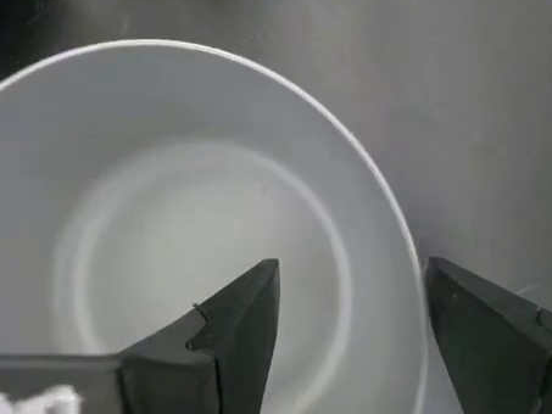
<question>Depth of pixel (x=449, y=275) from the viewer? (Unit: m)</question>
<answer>0.087</answer>
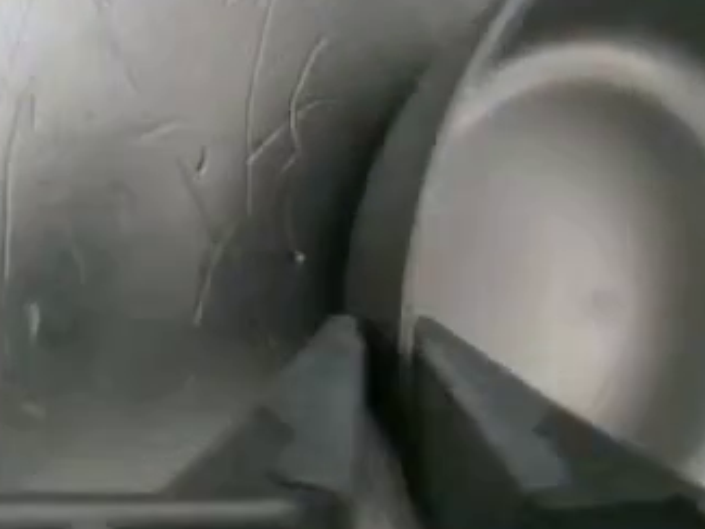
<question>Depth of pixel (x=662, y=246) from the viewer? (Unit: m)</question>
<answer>0.169</answer>
